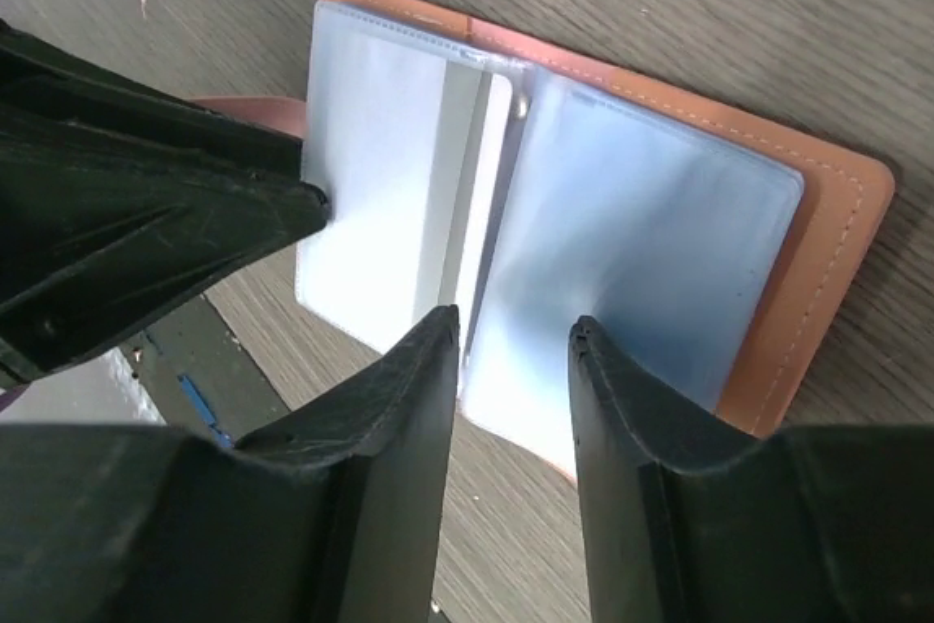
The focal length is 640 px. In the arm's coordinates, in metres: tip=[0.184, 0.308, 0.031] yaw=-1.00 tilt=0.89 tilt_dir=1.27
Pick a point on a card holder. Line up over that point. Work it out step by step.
Card holder: at (848, 187)
Going straight down, the gripper lands at: (530, 320)
Error right in the picture: about 0.066 m
Error up in the picture: about 0.038 m
Picture right, in the arm's axes = (cos(yaw), sin(yaw)) = (cos(-1.00), sin(-1.00)) = (0.540, -0.841)
Picture up, in the arm's axes = (-sin(yaw), cos(yaw)) = (0.841, 0.540)
Move = error right * picture right + error up * picture up = 0.066 * (0.540, -0.841) + 0.038 * (0.841, 0.540) = (0.068, -0.035) m
Target = tip + move = (0.184, 0.308) + (0.068, -0.035) = (0.252, 0.273) m
Distance to move = sqrt(0.068^2 + (-0.035)^2) = 0.076 m
Lined up before moving (within 0.02 m)? 0.076 >= 0.02, so no
